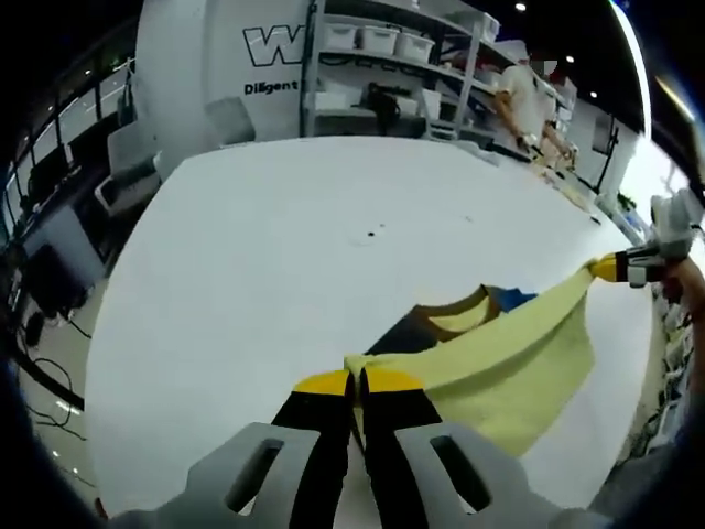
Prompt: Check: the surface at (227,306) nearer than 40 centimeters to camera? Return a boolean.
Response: True

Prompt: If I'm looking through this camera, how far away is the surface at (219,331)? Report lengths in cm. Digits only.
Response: 22.2

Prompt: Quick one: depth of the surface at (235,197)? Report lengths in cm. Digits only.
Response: 41.8

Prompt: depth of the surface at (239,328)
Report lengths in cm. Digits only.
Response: 22.9

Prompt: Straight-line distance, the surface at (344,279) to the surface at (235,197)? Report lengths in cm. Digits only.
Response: 30.5

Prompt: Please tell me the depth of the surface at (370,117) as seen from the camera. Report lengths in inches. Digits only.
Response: 80.0

